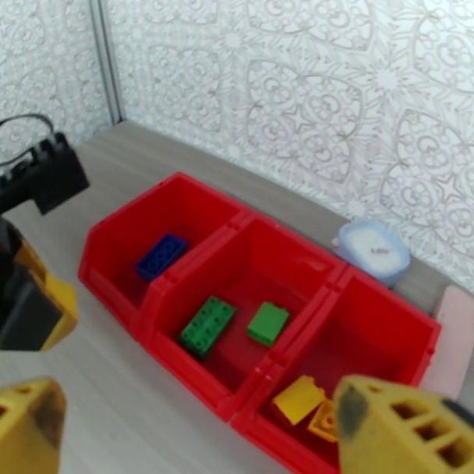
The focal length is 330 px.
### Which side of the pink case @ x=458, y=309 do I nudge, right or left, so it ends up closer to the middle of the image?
right

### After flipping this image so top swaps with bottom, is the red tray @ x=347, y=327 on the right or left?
right

